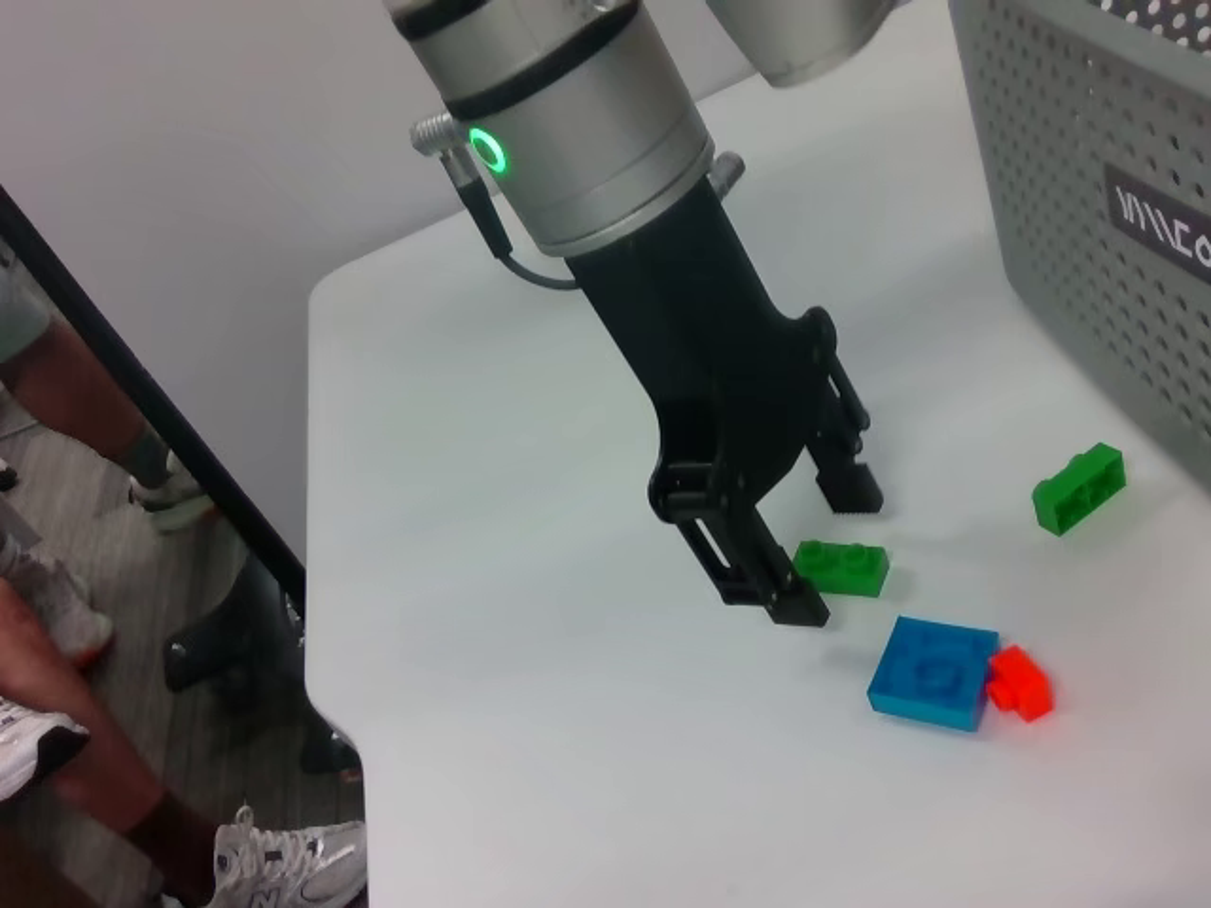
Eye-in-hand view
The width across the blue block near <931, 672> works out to 3.1 centimeters.
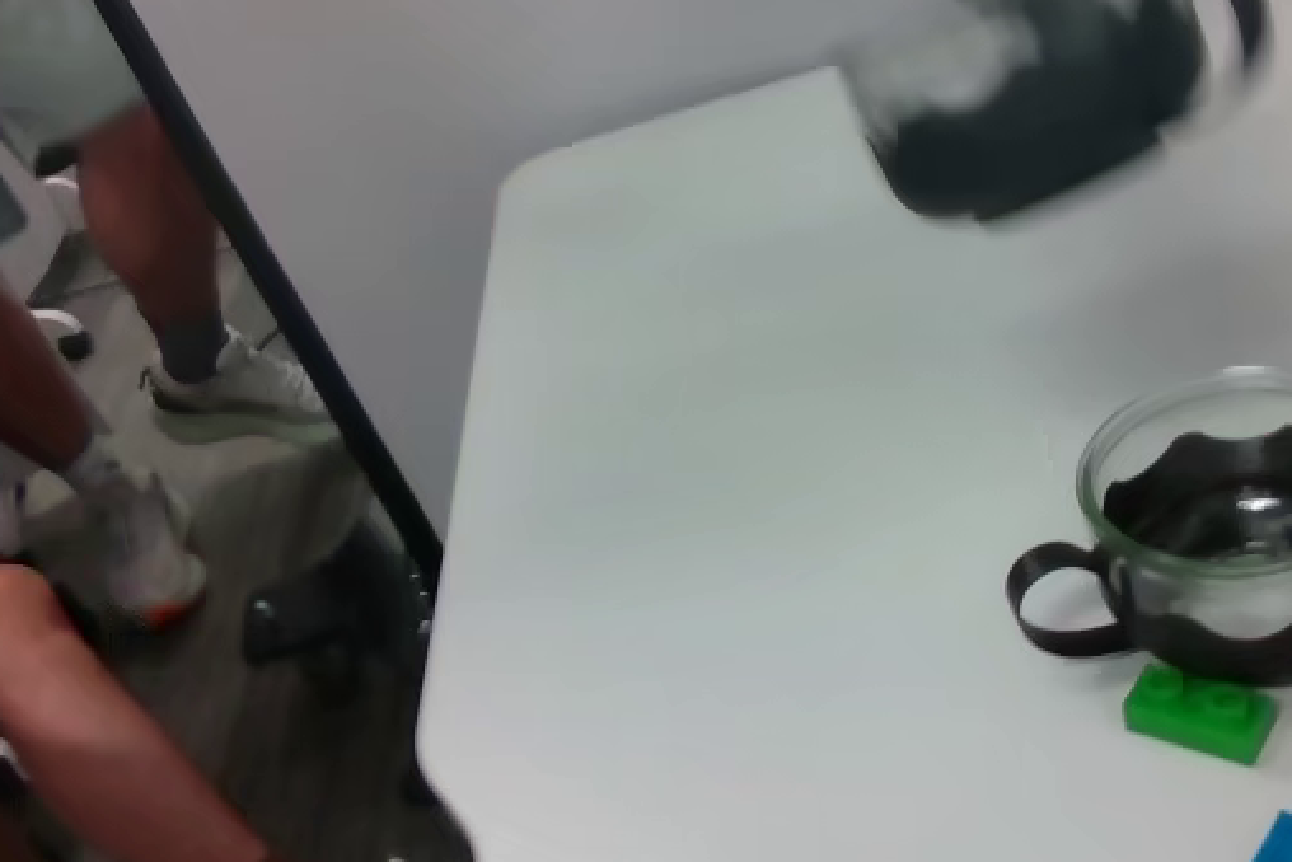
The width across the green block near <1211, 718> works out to 1.6 centimeters.
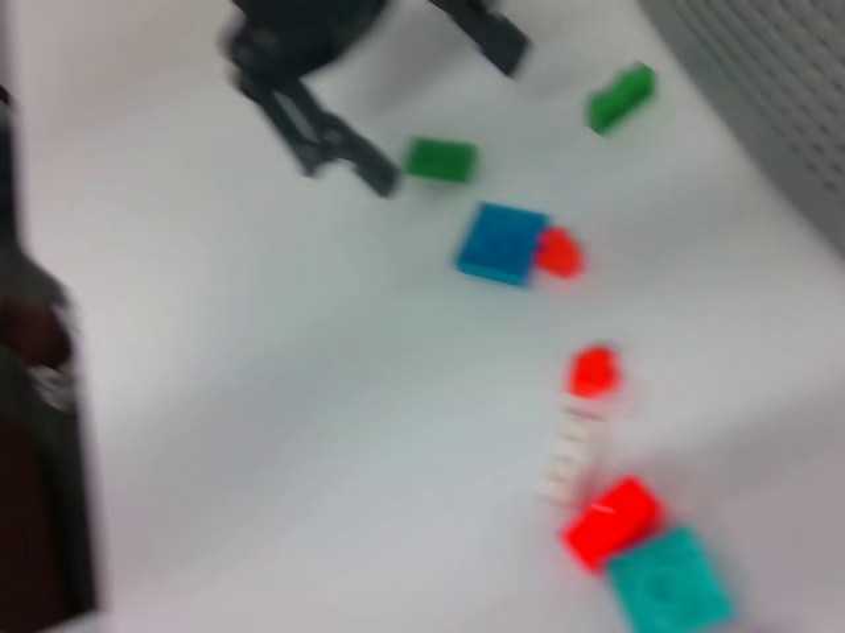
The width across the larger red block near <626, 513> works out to 1.8 centimeters.
